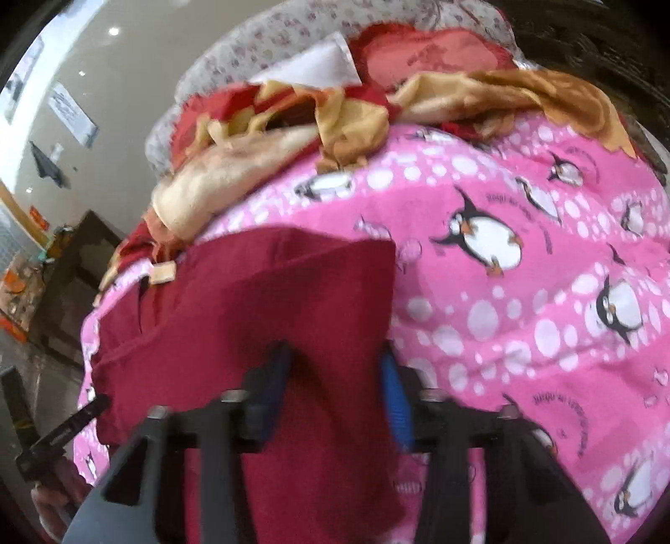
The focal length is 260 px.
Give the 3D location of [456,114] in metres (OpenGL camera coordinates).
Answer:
(0.141, 0.195, -0.230)

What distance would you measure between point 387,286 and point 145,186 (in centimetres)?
154.8

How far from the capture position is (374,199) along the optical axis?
0.531ft

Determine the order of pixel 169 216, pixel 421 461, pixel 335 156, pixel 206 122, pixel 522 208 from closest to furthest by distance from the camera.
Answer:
1. pixel 421 461
2. pixel 522 208
3. pixel 335 156
4. pixel 169 216
5. pixel 206 122

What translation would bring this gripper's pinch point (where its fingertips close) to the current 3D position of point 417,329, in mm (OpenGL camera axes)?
(44, 10, -7)

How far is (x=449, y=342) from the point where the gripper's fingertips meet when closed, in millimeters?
62

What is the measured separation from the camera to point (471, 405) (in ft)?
0.38

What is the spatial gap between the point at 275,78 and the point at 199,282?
59.6 centimetres

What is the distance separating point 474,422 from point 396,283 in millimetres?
92

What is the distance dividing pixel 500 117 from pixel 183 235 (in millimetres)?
391

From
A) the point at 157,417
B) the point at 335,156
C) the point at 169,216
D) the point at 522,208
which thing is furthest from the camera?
the point at 169,216

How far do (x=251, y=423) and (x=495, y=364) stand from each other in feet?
0.42

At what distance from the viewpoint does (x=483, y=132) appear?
0.24 m

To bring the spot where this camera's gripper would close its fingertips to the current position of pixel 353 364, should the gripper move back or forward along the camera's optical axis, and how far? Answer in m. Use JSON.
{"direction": "back", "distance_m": 0.021}

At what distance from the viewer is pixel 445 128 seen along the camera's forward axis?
0.24m

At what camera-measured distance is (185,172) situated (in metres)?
0.24

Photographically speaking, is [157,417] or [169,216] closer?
[157,417]

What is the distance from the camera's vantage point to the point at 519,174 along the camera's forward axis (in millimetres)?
187

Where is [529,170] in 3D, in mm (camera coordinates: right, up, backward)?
(219, 126, -209)

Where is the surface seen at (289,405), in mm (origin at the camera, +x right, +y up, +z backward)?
(-21, -57, -108)

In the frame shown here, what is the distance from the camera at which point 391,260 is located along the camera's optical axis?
0.13 m

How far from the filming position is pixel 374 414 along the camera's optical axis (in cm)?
10.0

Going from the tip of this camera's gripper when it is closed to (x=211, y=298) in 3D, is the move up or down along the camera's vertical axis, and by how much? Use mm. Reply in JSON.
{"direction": "up", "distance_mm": 27}

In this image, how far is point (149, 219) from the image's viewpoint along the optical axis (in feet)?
0.76

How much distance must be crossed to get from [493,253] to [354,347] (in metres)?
0.09

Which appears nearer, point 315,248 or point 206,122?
point 315,248

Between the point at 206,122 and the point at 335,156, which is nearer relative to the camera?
the point at 335,156
